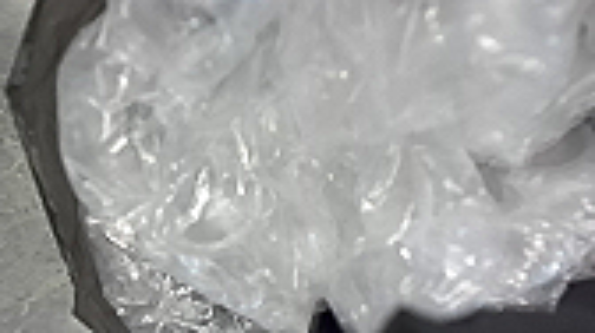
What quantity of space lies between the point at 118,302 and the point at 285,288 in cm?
10.2

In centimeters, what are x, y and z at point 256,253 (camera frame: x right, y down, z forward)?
(-1.7, 3.6, 13.4)

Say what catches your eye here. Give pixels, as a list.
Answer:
- trash bag (267, 168)

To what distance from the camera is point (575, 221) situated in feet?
0.411

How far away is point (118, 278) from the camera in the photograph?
16.6 cm

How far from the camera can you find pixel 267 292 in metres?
0.137

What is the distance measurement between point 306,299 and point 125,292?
10.2 cm

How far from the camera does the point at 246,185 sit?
0.439 ft

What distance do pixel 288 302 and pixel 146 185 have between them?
78 mm

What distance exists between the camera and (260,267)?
13.5 centimetres

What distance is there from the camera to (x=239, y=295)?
14.1 centimetres

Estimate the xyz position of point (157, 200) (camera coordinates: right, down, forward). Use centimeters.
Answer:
(-6.1, 1.5, 13.9)

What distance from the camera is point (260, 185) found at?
5.25 inches

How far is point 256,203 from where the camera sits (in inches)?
5.22
